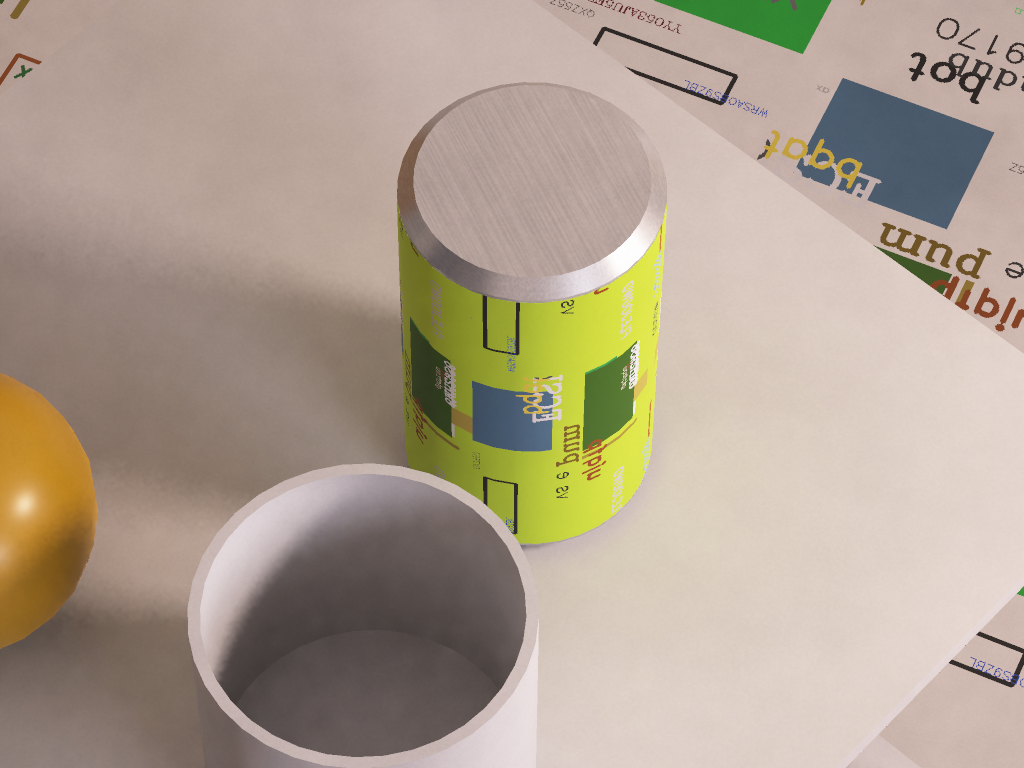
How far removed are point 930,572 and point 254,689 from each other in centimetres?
18.1

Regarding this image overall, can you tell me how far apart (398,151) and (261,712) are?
18.5 cm

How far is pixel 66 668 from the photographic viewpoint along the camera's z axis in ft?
3.373

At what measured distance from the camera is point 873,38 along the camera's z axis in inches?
70.41

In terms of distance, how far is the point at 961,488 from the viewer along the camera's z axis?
3.475 ft

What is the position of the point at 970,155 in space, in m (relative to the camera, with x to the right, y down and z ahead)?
(0.203, -0.101, 1.753)

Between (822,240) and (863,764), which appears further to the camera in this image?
(863,764)

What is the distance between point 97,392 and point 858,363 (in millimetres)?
207

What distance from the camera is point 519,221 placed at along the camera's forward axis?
0.957 meters

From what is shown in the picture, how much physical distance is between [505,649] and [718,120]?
2.599 ft

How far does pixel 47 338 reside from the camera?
108.4 cm

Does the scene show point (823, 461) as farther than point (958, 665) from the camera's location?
No

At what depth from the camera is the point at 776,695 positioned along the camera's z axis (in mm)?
1025

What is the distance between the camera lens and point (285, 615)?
1.010 metres

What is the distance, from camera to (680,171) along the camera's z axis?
43.96 inches

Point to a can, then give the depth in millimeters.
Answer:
(532, 304), 950 millimeters

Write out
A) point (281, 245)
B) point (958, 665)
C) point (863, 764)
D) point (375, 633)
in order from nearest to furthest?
point (375, 633) < point (281, 245) < point (863, 764) < point (958, 665)

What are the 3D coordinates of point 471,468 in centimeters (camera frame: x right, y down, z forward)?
(-1.0, 2.2, 101.9)
